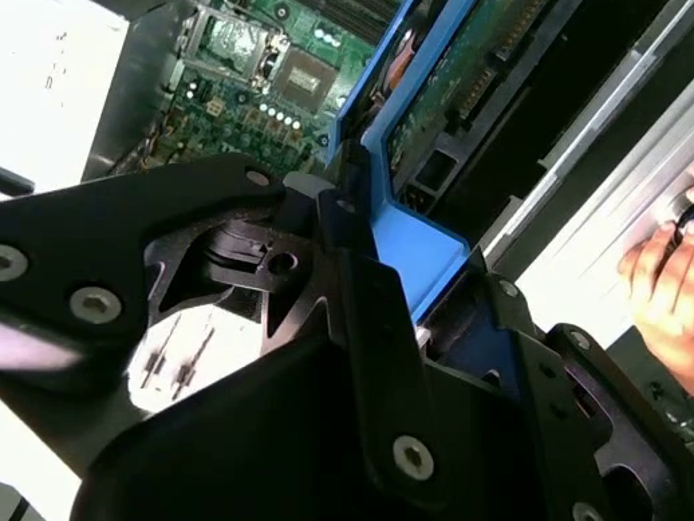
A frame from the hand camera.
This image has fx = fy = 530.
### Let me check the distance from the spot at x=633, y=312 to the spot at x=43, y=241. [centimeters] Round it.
Around 57cm.

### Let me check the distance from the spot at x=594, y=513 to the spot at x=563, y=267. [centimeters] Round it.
Around 50cm.

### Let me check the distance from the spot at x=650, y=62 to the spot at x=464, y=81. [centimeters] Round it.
Around 19cm.

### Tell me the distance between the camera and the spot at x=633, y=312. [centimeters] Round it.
Around 53cm.

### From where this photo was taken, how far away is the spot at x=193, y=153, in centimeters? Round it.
Around 45cm.

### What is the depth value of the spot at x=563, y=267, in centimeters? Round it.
Around 53cm.

